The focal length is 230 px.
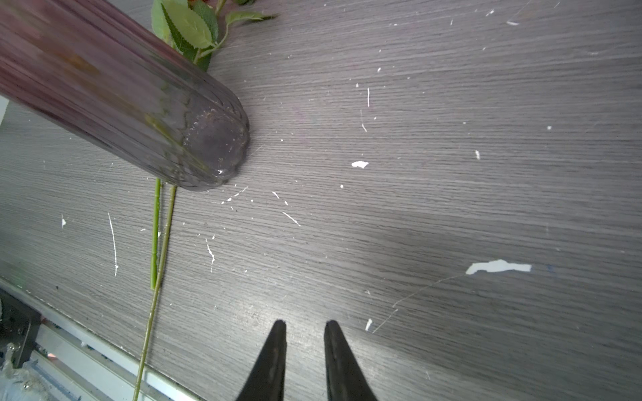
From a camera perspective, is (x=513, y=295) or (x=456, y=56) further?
(x=456, y=56)

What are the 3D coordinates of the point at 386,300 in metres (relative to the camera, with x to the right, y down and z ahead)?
(0.058, 0.067, 0.163)

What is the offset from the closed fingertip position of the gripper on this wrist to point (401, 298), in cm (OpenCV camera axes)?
(6.8, 1.4, 6.5)

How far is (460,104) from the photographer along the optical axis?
16.9 cm

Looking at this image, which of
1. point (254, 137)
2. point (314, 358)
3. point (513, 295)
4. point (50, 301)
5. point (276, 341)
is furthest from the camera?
point (50, 301)

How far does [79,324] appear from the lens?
27.4 centimetres

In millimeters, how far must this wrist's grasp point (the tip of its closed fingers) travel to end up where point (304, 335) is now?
97

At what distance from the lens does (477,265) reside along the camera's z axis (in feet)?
0.485

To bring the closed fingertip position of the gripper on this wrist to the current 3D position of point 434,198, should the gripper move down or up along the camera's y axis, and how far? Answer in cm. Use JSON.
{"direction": "up", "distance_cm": 5.3}

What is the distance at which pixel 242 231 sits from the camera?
215mm

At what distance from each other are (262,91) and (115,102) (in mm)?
127

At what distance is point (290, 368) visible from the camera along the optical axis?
178mm

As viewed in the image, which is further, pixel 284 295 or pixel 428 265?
pixel 284 295

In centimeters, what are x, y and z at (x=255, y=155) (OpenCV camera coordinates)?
(-5.2, -4.5, 22.6)

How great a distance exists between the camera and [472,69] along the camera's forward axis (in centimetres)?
17.0

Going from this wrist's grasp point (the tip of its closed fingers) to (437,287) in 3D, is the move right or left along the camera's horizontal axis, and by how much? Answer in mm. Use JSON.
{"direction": "right", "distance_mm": 90}

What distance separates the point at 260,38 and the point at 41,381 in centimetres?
46.2

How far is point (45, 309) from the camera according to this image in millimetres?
299

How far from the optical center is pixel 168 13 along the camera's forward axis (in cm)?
22.4

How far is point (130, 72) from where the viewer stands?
0.493 ft

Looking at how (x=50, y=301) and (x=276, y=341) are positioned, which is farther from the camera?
(x=50, y=301)

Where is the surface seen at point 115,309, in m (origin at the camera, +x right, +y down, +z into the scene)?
(-0.219, 0.115, 0.256)

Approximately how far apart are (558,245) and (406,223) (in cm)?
8.5

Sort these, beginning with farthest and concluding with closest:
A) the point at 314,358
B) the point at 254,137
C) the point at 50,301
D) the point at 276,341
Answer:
1. the point at 50,301
2. the point at 254,137
3. the point at 314,358
4. the point at 276,341

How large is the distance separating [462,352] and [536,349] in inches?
1.51

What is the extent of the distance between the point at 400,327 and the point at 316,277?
0.223ft

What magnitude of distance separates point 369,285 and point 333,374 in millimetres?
109
